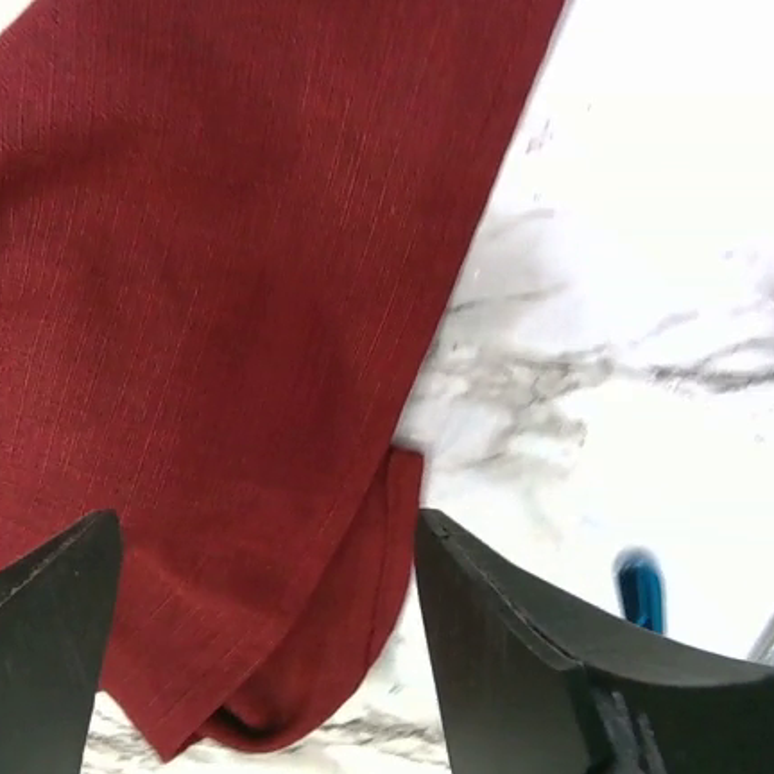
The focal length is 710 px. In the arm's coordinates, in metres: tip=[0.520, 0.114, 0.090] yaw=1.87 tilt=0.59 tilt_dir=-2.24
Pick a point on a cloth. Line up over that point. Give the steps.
Cloth: pixel (135, 269)
Where the gripper would land: (347, 426)
Error right in the picture ~ -0.053 m
Error up in the picture ~ 0.044 m
Picture right, in the arm's axes = (cos(yaw), sin(yaw)) = (cos(1.87), sin(1.87)) = (-0.295, 0.956)
Picture up, in the arm's axes = (-sin(yaw), cos(yaw)) = (-0.956, -0.295)
Move = error right * picture right + error up * picture up = -0.053 * (-0.295, 0.956) + 0.044 * (-0.956, -0.295) = (-0.026, -0.064) m
Goal = tip + move = (0.520, 0.114) + (-0.026, -0.064) = (0.494, 0.050) m
Distance to move = sqrt((-0.026)**2 + (-0.064)**2) = 0.069 m
Lined up already (within 0.02 m)? 0.069 >= 0.02, so no
